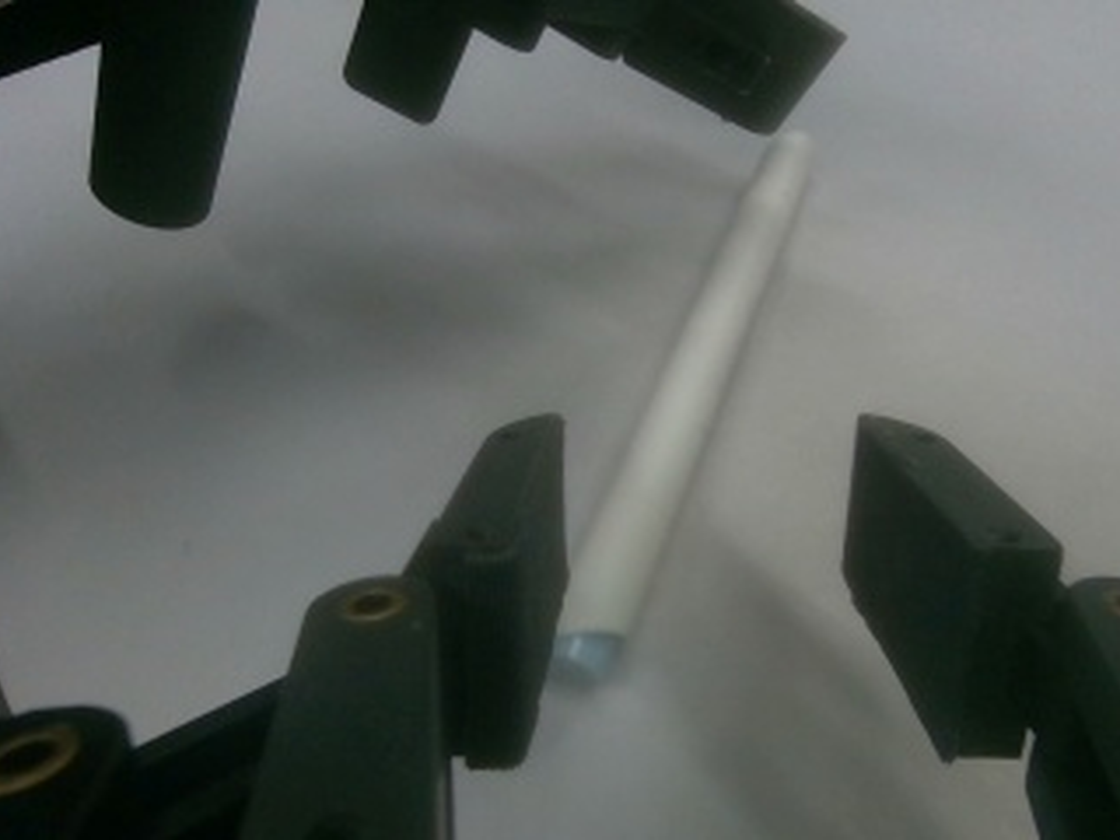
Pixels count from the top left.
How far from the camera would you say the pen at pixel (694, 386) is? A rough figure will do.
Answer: 0.14 m
